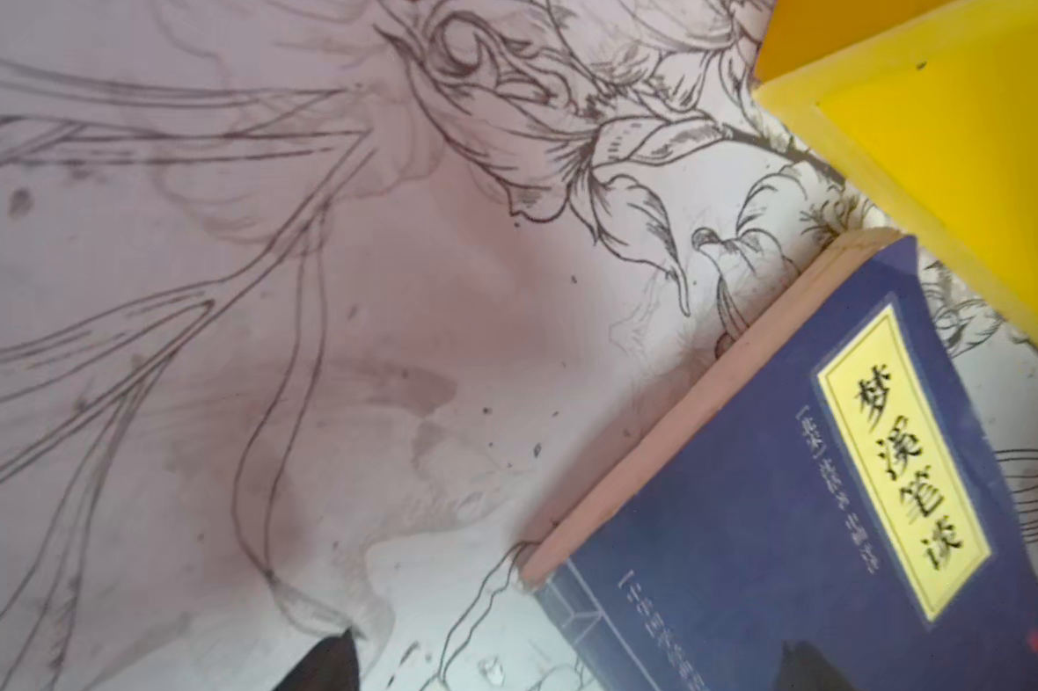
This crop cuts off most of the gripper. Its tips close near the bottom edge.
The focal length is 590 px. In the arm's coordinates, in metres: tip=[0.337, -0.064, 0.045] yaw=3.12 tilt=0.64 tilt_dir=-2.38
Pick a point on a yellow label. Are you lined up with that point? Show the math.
Yellow label: at (909, 468)
Spot straight below the gripper: (475, 585)
Error right in the picture ≈ 0.129 m
Error up in the picture ≈ 0.012 m
Picture right, in the arm's axes = (cos(yaw), sin(yaw)) = (cos(3.12), sin(3.12)) = (-1.000, 0.022)
Picture up, in the arm's axes = (-sin(yaw), cos(yaw)) = (-0.022, -1.000)
Move = error right × picture right + error up × picture up = 0.129 × (-1.000, 0.022) + 0.012 × (-0.022, -1.000) = (-0.129, -0.009) m
New position = tip + move = (0.337, -0.064) + (-0.129, -0.009) = (0.208, -0.073) m
Distance to move = √((-0.129)² + (-0.009)²) = 0.129 m
Lined up (within 0.02 m)? 0.129 ≥ 0.02, so no
